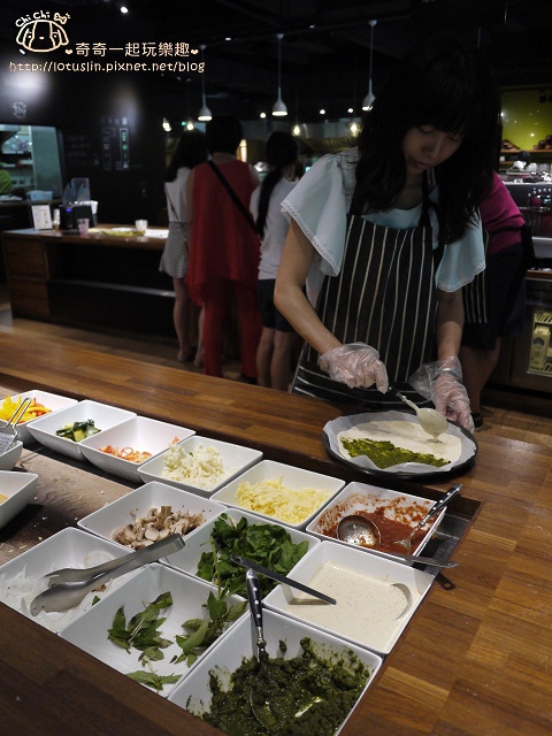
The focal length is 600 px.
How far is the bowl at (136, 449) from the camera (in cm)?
123.8
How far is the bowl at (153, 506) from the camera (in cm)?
95.9
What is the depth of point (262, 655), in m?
0.724
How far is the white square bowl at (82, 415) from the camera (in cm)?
133.3
